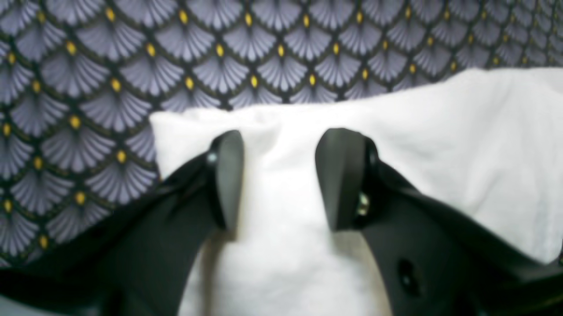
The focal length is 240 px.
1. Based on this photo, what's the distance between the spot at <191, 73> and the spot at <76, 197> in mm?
91
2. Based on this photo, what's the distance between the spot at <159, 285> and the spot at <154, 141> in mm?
89
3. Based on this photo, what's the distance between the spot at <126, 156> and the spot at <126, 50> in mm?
60
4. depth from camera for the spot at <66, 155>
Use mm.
124
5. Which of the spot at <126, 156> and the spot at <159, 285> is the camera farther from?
spot at <126, 156>
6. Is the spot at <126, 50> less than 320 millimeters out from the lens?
yes
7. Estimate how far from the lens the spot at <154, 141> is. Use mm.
134
